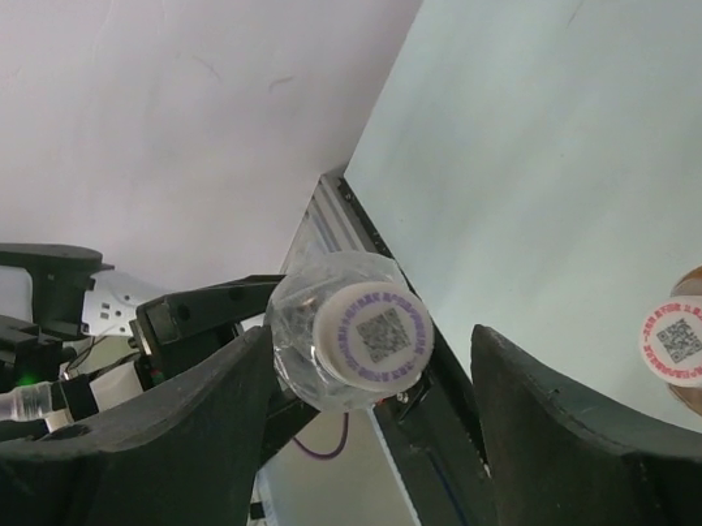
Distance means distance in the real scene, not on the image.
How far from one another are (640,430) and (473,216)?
0.457 meters

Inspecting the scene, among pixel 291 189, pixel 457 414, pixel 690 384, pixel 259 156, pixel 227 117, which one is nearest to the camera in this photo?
pixel 690 384

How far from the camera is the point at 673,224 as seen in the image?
338 millimetres

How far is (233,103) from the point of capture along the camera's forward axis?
698mm

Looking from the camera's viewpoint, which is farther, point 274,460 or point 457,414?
point 274,460

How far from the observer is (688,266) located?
327 mm

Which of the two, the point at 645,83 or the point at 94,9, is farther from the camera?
the point at 94,9

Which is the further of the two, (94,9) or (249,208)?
(249,208)

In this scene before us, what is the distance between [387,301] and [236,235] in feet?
2.394

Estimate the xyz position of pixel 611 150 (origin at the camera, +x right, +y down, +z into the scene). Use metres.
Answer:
(0.202, -0.088, 0.386)

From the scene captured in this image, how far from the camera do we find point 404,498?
1.809ft

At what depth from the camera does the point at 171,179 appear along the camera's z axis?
74.1cm

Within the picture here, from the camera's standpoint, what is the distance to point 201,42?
0.636m

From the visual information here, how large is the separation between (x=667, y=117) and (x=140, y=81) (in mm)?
579

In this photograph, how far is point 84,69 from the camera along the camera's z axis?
61.6 cm

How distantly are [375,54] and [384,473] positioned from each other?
552 mm

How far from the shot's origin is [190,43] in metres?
0.633

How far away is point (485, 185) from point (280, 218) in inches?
16.67

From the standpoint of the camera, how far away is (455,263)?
53.1 centimetres

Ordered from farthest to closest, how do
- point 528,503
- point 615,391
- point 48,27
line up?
point 48,27 → point 615,391 → point 528,503

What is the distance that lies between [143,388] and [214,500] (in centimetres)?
16.8

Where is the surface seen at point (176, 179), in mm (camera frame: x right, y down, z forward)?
(-249, -120, 743)

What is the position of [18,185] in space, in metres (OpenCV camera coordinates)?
(-0.431, -0.100, 0.679)
